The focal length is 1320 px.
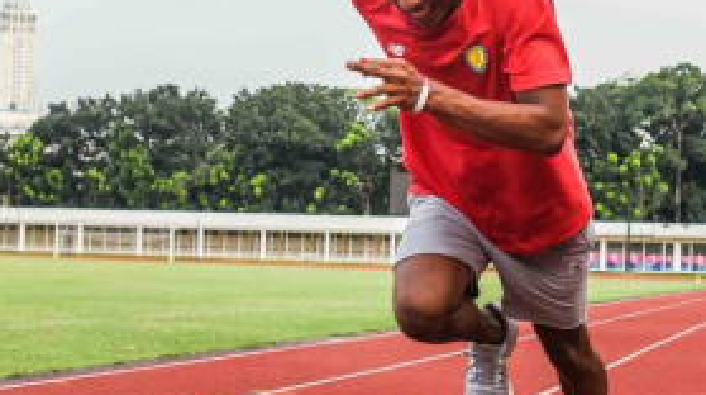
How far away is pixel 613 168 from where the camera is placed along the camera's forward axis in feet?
217

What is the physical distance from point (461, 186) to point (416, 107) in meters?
0.96

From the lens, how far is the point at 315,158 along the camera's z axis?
75.6m

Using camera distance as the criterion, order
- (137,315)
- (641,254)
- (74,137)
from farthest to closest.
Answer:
1. (74,137)
2. (641,254)
3. (137,315)

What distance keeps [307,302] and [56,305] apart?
459 centimetres

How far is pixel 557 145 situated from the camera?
3751 millimetres

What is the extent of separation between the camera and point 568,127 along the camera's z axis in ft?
12.7

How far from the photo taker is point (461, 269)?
441 cm

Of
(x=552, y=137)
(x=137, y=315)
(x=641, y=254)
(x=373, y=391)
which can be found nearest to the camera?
(x=552, y=137)

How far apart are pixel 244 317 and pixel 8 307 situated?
3.43 metres

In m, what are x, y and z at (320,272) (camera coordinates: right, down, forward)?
(-1.10, 2.56, 45.98)

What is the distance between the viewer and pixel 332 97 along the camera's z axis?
256ft

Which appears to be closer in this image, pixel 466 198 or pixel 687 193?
pixel 466 198

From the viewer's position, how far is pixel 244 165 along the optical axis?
7600cm

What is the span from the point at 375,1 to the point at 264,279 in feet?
102

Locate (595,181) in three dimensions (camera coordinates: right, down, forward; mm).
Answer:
(12357, -824, 66342)

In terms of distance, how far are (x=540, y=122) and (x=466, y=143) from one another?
610 mm

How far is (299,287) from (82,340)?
16.8m

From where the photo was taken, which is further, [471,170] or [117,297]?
[117,297]

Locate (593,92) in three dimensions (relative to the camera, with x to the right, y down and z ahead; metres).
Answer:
(12.82, -5.59, 69.40)

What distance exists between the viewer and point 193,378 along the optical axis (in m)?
10.1

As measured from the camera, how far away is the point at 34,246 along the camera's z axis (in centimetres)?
6866

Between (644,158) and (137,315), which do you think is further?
(644,158)
